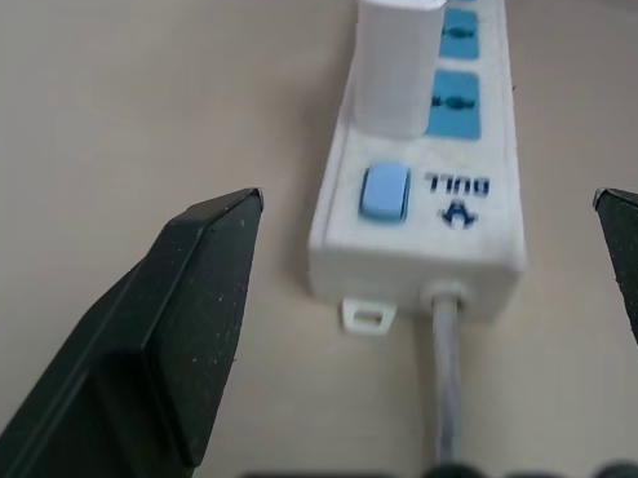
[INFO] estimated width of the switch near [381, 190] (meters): 0.012
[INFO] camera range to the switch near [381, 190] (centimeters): 13.3
